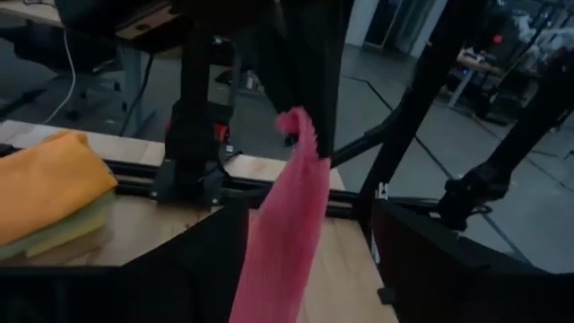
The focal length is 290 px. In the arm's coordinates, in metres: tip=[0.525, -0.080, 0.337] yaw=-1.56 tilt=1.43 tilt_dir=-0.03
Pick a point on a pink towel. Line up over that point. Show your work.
Pink towel: pixel (285, 224)
Spot straight below the gripper: (298, 261)
Error right in the picture ≈ -0.009 m
Error up in the picture ≈ 0.010 m
Picture right, in the arm's axes = (cos(yaw), sin(yaw)) = (cos(-1.56), sin(-1.56)) = (0.011, -1.000)
Picture up, in the arm's axes = (-sin(yaw), cos(yaw)) = (1.000, 0.011)
Move = error right · picture right + error up · picture up = -0.009 · (0.011, -1.000) + 0.010 · (1.000, 0.011) = (0.010, 0.009) m
Target = tip + move = (0.525, -0.080) + (0.010, 0.009) = (0.535, -0.071) m
Length of the move = √(0.010² + 0.009²) = 0.013 m
Lined up before the move (within 0.02 m)? 0.013 < 0.02, so yes
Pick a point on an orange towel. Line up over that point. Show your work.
Orange towel: pixel (56, 176)
Spot straight below the gripper: (298, 261)
Error right in the picture ≈ -0.263 m
Error up in the picture ≈ 0.219 m
Picture right, in the arm's axes = (cos(yaw), sin(yaw)) = (cos(-1.56), sin(-1.56)) = (0.011, -1.000)
Picture up, in the arm's axes = (-sin(yaw), cos(yaw)) = (1.000, 0.011)
Move = error right · picture right + error up · picture up = -0.263 · (0.011, -1.000) + 0.219 · (1.000, 0.011) = (0.216, 0.265) m
Target = tip + move = (0.525, -0.080) + (0.216, 0.265) = (0.741, 0.185) m
Length of the move = √(0.216² + 0.265²) = 0.342 m
Lined up before the move (within 0.02 m)? 0.342 ≥ 0.02, so no
